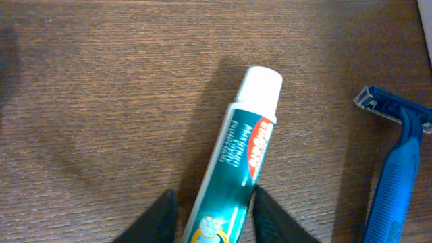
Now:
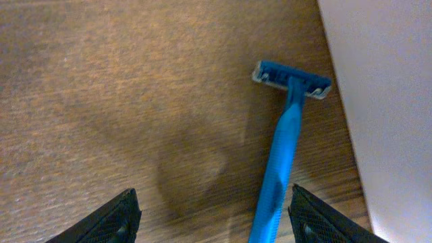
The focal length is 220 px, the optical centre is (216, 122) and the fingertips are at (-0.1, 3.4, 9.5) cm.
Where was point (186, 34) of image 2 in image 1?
[288, 50]
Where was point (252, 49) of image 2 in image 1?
[354, 72]
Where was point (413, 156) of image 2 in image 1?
out of view
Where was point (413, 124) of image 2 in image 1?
out of view
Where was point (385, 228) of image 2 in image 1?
out of view
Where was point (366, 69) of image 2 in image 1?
out of view
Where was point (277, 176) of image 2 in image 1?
[393, 217]
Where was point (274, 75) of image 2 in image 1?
[382, 103]
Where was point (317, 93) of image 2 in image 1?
[426, 127]
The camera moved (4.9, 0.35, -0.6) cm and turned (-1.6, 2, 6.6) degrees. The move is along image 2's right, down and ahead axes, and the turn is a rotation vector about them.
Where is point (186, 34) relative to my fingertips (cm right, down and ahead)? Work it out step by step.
In image 1: (288, 50)
Lens distortion: small
Without the rotation = (288, 50) rotated by (1.6, -2, -6.6) degrees = (271, 37)
Disparity in x = 271 − 186 = 85 px
Pixels from centre = 271 − 216 = 55 px
Depth = (focal length × move right − pixels from centre × move ahead) ÷ disparity = (220 × 4.9 − 55 × (-0.6)) ÷ 85 = (1078 − (-33)) ÷ 85 = 1111 ÷ 85 = 13.1 cm
Right of the camera = (x − centre x) × depth ÷ focal length = (186 − 216) × 13.1 ÷ 220 = -1.8 cm
Down from the camera = (y − centre y) × depth ÷ focal length = (34 − 122) × 13.1 ÷ 220 = -5.2 cm
From the fingertips = (right, down, depth) − fingertips = (-1.8, -5.2, 13.1) − (-0.1, 3.4, 9.5) = (-1.7, -8.6, 3.6) cm
Would the fingertips close on that exact spot? no
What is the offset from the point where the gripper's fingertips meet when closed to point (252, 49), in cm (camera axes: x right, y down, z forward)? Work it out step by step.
In image 1: (354, 72)
Lens distortion: small
Without the rotation = (354, 72) rotated by (1.6, -2, -6.6) degrees = (338, 52)
Disparity in x = 338 − 252 = 86 px
Pixels from centre = 338 − 216 = 122 px
Depth = (focal length × move right − pixels from centre × move ahead) ÷ disparity = (220 × 4.9 − 122 × (-0.6)) ÷ 86 = (1078 − (-73.2)) ÷ 86 = 1151.2 ÷ 86 = 13.4 cm
Right of the camera = (x − centre x) × depth ÷ focal length = (252 − 216) × 13.4 ÷ 220 = 2.2 cm
Down from the camera = (y − centre y) × depth ÷ focal length = (49 − 122) × 13.4 ÷ 220 = -4.4 cm
From the fingertips = (right, down, depth) − fingertips = (2.2, -4.4, 13.4) − (-0.1, 3.4, 9.5) = (2.3, -7.8, 3.9) cm
Would the fingertips close on that exact spot? no
